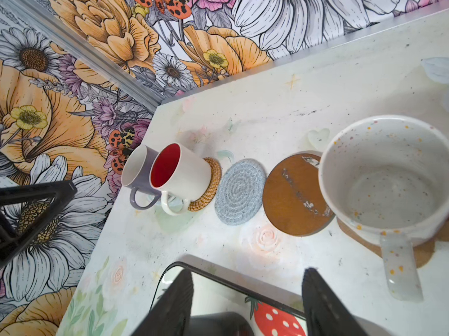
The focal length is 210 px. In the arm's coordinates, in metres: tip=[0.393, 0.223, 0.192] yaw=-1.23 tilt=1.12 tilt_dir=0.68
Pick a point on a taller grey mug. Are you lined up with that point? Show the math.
Taller grey mug: pixel (134, 183)
Spot straight below the gripper: (343, 289)
Gap right in the picture ≈ -0.324 m
Gap up in the picture ≈ 0.172 m
Picture right, in the arm's axes = (cos(yaw), sin(yaw)) = (cos(-1.23), sin(-1.23)) = (0.334, -0.942)
Picture up, in the arm's axes = (-sin(yaw), cos(yaw)) = (0.942, 0.334)
Move = gap right · picture right + gap up · picture up = -0.324 · (0.334, -0.942) + 0.172 · (0.942, 0.334) = (0.054, 0.363) m
New position = tip + move = (0.393, 0.223) + (0.054, 0.363) = (0.447, 0.586) m
Length of the move = √(0.054² + 0.363²) = 0.367 m
Lined up (within 0.02 m)? 0.367 ≥ 0.02, so no
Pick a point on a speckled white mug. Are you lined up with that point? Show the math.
Speckled white mug: pixel (390, 170)
Spot straight below the gripper: (343, 289)
Gap right in the picture ≈ 0.079 m
Gap up in the picture ≈ 0.103 m
Picture right, in the arm's axes = (cos(yaw), sin(yaw)) = (cos(-1.23), sin(-1.23)) = (0.334, -0.942)
Picture up, in the arm's axes = (-sin(yaw), cos(yaw)) = (0.942, 0.334)
Move = gap right · picture right + gap up · picture up = 0.079 · (0.334, -0.942) + 0.103 · (0.942, 0.334) = (0.123, -0.040) m
New position = tip + move = (0.393, 0.223) + (0.123, -0.040) = (0.516, 0.183) m
Length of the move = √(0.123² + (-0.040)²) = 0.129 m
Lined up (within 0.02 m)? 0.129 ≥ 0.02, so no
